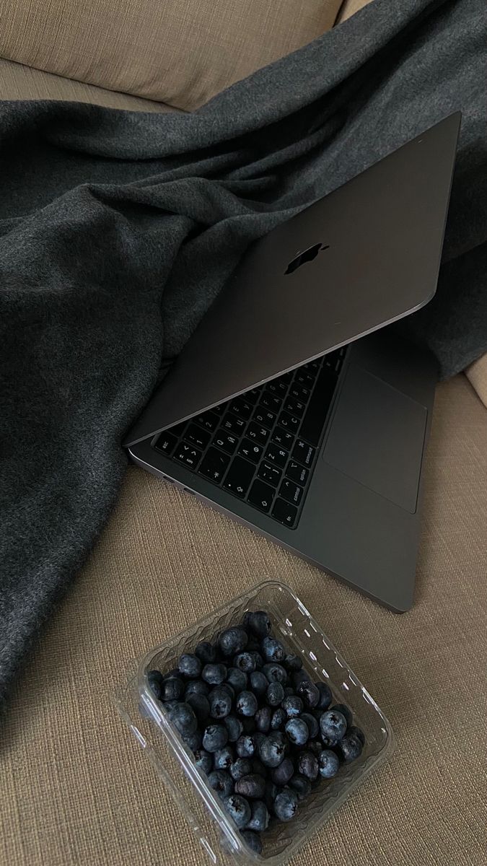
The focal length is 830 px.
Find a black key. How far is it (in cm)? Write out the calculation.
Location: (318, 407)
Edge pixels: (309, 442), (330, 371)
Apparent size = √((330 - 309)² + (442 - 371)²) = 74 px
Real size ≈ 5.4 cm
Depth = focal length · real size / apparent size = 830 · 5.4 / 74 = 60.6 cm
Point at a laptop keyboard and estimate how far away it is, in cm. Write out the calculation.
Location: (262, 438)
Edge pixels: (203, 476), (345, 353)
Apparent size = √((345 - 203)² + (476 - 353)²) = 188 px
Real size ≈ 12.2 cm
Depth = focal length · real size / apparent size = 830 · 12.2 / 188 = 53.9 cm
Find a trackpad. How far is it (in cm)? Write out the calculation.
Location: (379, 437)
Edge pixels: (351, 364), (406, 510)
Apparent size = √((406 - 351)² + (510 - 364)²) = 156 px
Real size ≈ 11.5 cm
Depth = focal length · real size / apparent size = 830 · 11.5 / 156 = 61.2 cm
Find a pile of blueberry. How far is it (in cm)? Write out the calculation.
Location: (257, 723)
Edge pixels: (203, 641), (303, 797)
Apparent size = √((303 - 203)² + (797 - 641)²) = 185 px
Real size ≈ 9.3 cm
Depth = focal length · real size / apparent size = 830 · 9.3 / 185 = 41.7 cm
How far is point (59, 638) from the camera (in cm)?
44.2
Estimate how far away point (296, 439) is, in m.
0.565
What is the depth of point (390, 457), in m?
0.604
